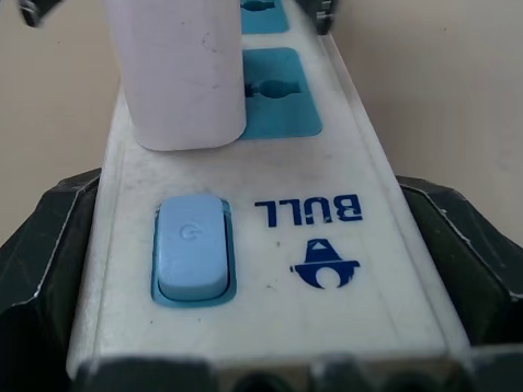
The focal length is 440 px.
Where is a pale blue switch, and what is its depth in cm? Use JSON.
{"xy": [191, 235], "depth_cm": 6.9}
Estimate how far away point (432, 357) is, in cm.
5.7
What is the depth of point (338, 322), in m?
0.062
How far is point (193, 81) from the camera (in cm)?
7.6
